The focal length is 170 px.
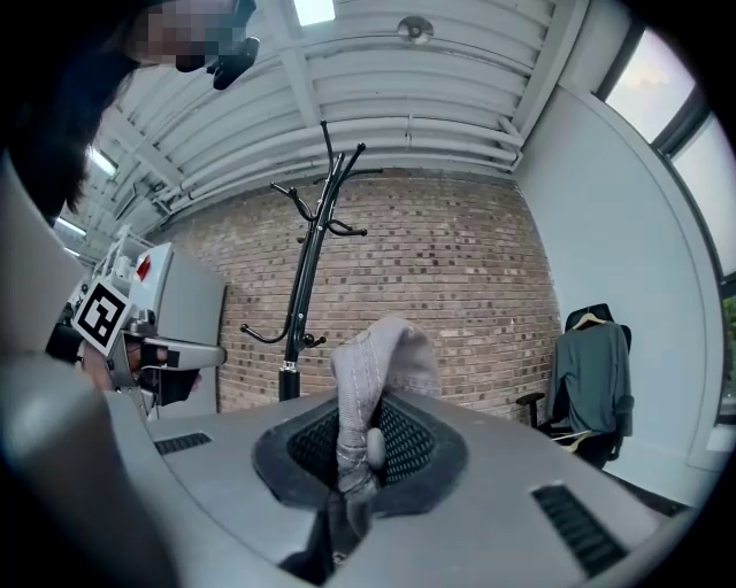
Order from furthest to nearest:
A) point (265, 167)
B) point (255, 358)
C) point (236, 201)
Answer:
point (236, 201) → point (265, 167) → point (255, 358)

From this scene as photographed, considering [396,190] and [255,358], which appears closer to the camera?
[255,358]

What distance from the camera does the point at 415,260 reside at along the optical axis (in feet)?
3.75

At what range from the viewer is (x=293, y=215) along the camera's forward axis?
131.3cm

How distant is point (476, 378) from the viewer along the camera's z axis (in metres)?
0.93

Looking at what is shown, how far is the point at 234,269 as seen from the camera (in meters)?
1.23

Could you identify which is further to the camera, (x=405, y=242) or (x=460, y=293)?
(x=405, y=242)

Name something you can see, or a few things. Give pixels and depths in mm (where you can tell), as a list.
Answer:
- grey cloth [385,356]
- stand [305,276]: 413 mm

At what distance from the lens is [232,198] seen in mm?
1468

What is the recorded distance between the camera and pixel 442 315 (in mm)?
1039

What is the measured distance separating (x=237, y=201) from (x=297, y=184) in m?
0.71

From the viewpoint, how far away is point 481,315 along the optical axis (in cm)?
101.9

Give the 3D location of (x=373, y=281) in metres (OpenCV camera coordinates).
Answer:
(0.028, -0.092, 1.123)

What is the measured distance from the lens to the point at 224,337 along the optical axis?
3.608 feet

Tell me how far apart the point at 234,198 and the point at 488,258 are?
8.204 ft

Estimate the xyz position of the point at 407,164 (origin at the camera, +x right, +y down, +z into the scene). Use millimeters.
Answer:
(362, -1231, 1378)

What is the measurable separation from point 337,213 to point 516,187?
181.6cm

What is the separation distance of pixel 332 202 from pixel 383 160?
130.1 cm
